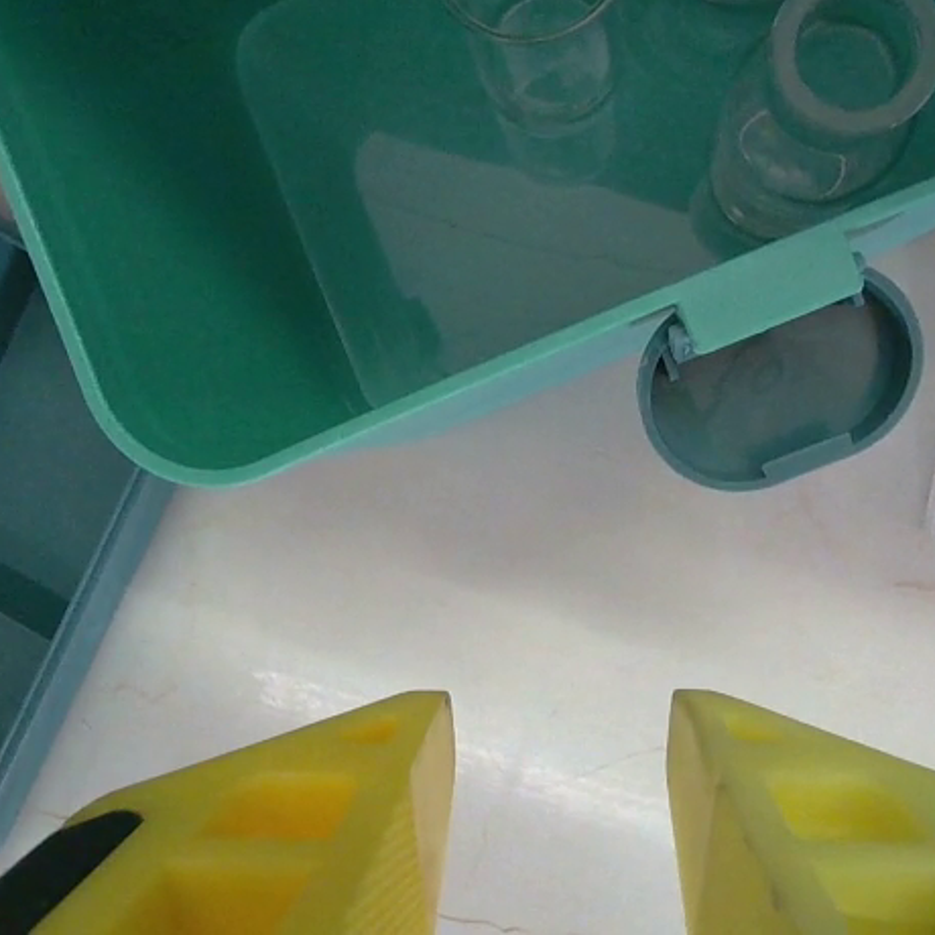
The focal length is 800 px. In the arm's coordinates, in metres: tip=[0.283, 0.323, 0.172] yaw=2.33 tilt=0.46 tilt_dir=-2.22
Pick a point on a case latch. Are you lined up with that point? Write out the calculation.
Case latch: at (783, 401)
Going straight down, the gripper lands at: (600, 546)
Gap right in the picture ~ 0.036 m
Gap up in the picture ~ 0.041 m
Picture right, in the arm's axes = (cos(yaw), sin(yaw)) = (cos(2.33), sin(2.33)) = (-0.688, 0.725)
Picture up, in the arm's axes = (-sin(yaw), cos(yaw)) = (-0.725, -0.688)
Move = gap right * picture right + gap up * picture up = 0.036 * (-0.688, 0.725) + 0.041 * (-0.725, -0.688) = (-0.054, -0.002) m
Target = tip + move = (0.283, 0.323) + (-0.054, -0.002) = (0.229, 0.321) m
Distance to move = sqrt((-0.054)**2 + (-0.002)**2) = 0.054 m
Lined up (within 0.02 m)? 0.054 >= 0.02, so no
